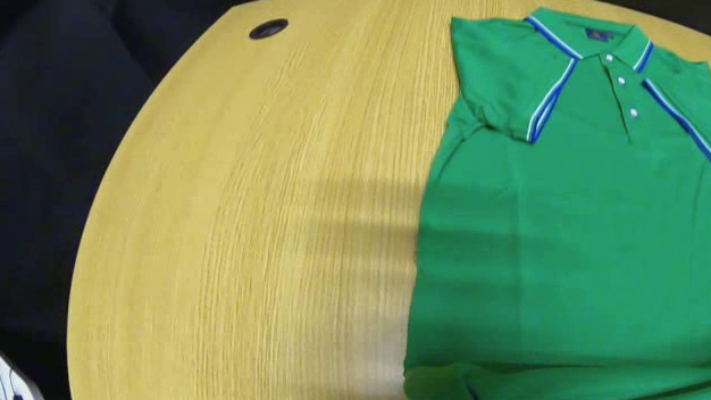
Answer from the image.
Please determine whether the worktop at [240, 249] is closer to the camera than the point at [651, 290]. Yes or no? No.
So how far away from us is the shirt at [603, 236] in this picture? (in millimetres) 215 mm.
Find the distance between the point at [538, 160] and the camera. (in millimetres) 261 mm.
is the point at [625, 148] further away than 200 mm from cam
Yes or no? Yes.
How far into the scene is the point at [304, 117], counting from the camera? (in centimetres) 33.9 cm.
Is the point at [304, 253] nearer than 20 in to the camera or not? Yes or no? Yes.
